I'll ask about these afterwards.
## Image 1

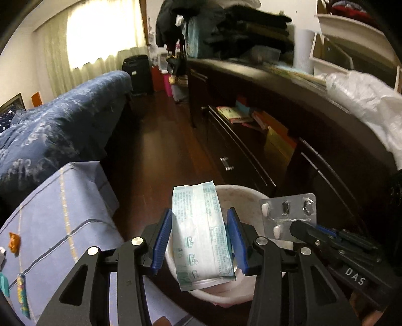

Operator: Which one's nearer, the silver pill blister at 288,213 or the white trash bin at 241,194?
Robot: The silver pill blister.
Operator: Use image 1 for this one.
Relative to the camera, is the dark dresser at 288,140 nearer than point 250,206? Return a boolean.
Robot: false
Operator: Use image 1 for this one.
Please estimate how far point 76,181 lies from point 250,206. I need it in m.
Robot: Close to 0.354 m.
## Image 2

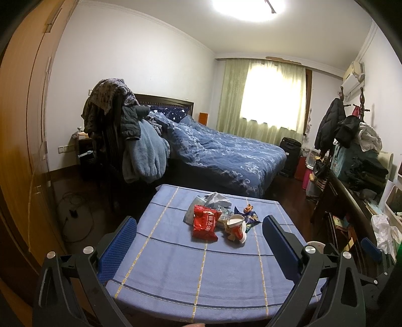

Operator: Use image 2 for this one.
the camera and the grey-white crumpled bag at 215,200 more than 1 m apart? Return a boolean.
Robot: false
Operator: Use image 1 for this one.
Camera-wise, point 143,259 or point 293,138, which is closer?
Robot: The closer one is point 143,259.
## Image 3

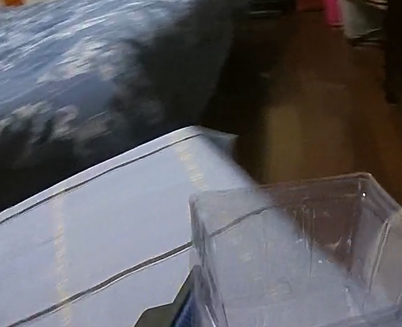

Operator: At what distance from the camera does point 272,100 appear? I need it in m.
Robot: It's about 1.609 m away.
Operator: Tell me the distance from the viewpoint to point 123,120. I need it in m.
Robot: The camera is 0.603 m from point 123,120.
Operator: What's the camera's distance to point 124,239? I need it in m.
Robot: Maybe 0.343 m.
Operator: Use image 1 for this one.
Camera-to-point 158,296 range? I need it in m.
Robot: Roughly 0.118 m.
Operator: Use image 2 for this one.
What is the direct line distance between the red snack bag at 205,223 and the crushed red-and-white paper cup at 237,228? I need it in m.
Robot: Looks like 0.094 m.
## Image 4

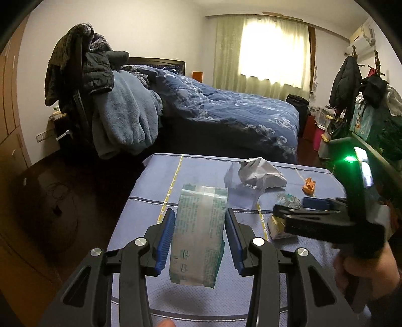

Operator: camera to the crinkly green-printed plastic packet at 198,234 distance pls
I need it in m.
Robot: Close to 0.108 m.
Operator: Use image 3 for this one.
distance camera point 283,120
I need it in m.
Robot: The camera is 1.462 m from point 283,120.
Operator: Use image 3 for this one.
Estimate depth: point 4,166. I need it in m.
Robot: Somewhere near 0.609 m.
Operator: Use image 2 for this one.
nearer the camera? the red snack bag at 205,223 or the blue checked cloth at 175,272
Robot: The closer one is the blue checked cloth.
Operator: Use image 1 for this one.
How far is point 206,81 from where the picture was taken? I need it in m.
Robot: Roughly 0.700 m from the viewpoint.
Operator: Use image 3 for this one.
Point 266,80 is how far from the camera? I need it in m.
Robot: About 1.788 m.
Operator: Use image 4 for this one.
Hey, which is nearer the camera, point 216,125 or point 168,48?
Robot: I'd say point 216,125.
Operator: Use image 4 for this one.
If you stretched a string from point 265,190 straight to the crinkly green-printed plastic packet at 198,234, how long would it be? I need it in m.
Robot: They're about 0.229 m apart.
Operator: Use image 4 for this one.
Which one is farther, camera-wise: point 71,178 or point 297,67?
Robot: I think point 297,67.
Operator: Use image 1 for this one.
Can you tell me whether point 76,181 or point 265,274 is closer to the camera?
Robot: Point 265,274, it seems.
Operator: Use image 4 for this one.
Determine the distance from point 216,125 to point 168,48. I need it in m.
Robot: I get 2.525 m.
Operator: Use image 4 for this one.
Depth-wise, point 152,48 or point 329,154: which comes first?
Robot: Point 329,154 is nearer the lens.
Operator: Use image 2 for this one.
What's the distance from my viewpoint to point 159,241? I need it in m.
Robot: Looks like 0.383 m.
